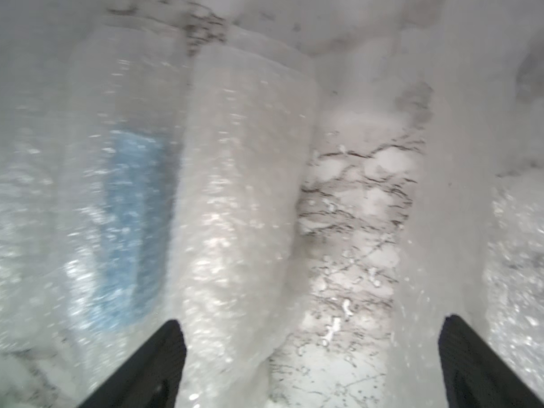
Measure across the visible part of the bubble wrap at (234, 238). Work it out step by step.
Actual span ≈ 6.0 cm
Edge pixels: (173, 234), (292, 243)
Span in the image = √((292 - 173)² + (243 - 234)²) = 119 px
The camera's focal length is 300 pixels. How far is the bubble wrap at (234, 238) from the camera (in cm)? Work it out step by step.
Depth = focal length · actual span / span in the image = 300 · 6.0 / 119 = 15.1 cm
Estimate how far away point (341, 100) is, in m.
0.20
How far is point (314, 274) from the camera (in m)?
0.21
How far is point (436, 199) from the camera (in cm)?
18.1
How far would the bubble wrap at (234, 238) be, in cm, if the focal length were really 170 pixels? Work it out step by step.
Depth = focal length · actual span / span in the image = 170 · 6.0 / 119 = 8.6 cm
